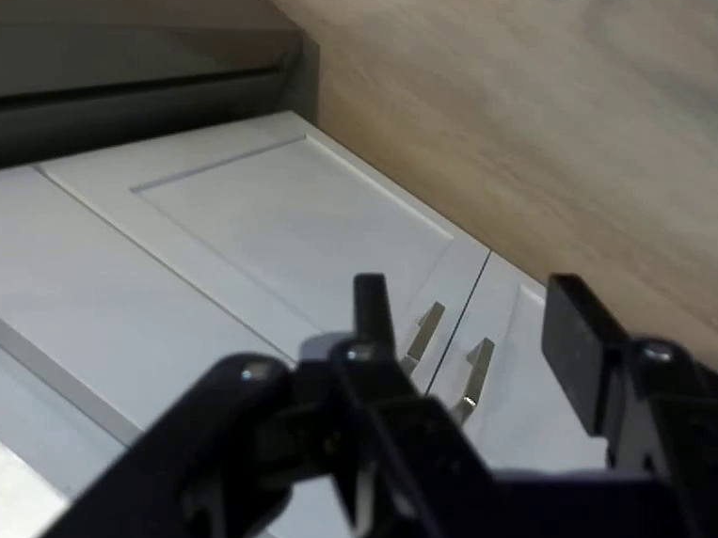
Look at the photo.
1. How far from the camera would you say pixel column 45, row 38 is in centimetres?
55.6
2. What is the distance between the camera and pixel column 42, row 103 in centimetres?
60.7
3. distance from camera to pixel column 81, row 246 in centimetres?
53.4
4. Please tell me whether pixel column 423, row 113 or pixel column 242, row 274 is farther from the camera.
pixel column 423, row 113
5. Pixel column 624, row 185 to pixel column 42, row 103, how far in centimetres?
86.6
